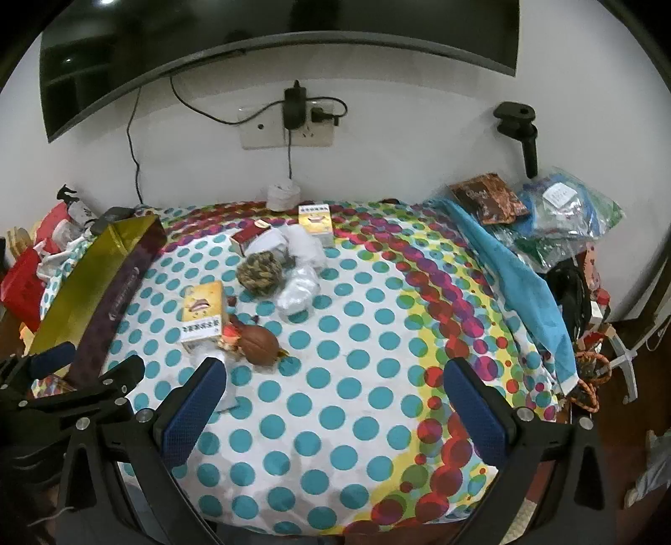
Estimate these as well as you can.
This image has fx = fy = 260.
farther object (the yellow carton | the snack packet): snack packet
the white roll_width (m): 0.063
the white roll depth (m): 0.442
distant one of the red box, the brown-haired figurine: red box
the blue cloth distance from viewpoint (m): 0.285
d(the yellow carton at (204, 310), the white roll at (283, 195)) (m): 0.265
